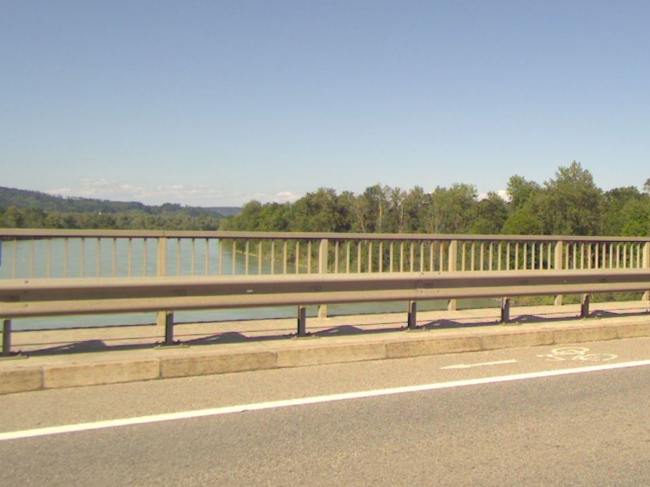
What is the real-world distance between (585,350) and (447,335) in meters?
1.51

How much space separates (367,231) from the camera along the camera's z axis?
8908 mm

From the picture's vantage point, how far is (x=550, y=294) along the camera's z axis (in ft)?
33.5

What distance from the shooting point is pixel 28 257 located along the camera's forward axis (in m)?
7.42

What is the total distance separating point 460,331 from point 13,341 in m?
4.32

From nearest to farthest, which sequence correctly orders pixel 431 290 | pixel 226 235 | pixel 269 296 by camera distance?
pixel 269 296
pixel 431 290
pixel 226 235

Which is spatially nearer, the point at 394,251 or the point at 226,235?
the point at 226,235

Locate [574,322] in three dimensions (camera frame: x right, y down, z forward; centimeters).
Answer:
(304, 93, 831)

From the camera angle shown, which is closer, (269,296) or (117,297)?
(117,297)

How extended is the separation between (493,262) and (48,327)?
5.64m

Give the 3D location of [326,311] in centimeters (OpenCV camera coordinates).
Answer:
(3, 80, 883)

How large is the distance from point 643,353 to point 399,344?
2.68 metres

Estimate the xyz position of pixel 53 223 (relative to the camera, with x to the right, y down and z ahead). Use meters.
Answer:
(-2.69, -0.20, 7.48)

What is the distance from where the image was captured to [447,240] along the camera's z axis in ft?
30.9

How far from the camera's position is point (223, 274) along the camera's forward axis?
6.73m

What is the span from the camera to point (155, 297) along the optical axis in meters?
6.49

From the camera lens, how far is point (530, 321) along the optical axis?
8.27 meters

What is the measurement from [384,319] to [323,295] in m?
1.37

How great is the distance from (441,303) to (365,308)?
118cm

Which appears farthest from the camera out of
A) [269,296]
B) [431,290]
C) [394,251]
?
[394,251]

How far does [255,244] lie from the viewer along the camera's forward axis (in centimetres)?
829

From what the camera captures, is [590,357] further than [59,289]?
Yes

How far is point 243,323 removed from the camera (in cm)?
785
